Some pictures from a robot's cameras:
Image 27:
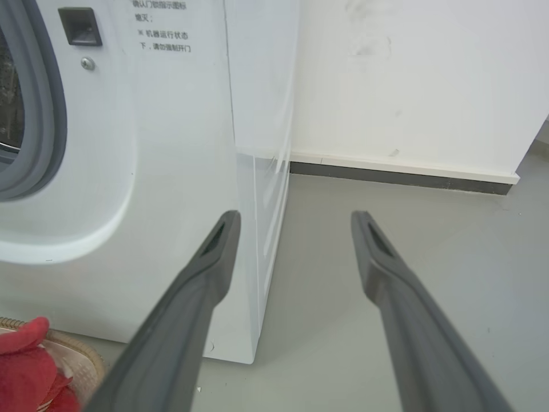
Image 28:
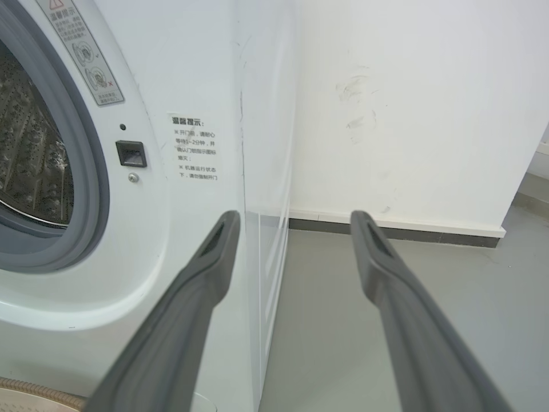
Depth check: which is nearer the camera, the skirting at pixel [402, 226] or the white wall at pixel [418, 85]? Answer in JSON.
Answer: {"result": "white wall"}
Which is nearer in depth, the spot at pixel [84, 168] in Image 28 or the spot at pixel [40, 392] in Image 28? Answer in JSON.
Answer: {"result": "spot at pixel [84, 168] in Image 28"}
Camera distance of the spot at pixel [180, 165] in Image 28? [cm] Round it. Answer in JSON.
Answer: {"result_cm": 22}
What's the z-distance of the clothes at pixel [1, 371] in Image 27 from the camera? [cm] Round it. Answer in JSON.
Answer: {"result_cm": 31}
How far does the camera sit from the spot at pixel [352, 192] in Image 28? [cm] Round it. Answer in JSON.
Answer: {"result_cm": 88}
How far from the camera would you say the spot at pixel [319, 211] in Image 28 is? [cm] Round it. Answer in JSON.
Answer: {"result_cm": 93}
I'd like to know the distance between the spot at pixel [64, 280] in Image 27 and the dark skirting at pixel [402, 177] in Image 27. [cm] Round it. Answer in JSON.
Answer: {"result_cm": 85}
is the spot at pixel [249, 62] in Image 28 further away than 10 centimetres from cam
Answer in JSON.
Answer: {"result": true}
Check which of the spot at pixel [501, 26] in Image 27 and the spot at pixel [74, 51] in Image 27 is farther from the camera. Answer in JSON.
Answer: {"result": "spot at pixel [501, 26] in Image 27"}
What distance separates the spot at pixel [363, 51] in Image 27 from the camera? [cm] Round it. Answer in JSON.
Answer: {"result_cm": 68}
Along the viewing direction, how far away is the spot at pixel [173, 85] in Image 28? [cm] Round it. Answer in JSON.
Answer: {"result_cm": 19}
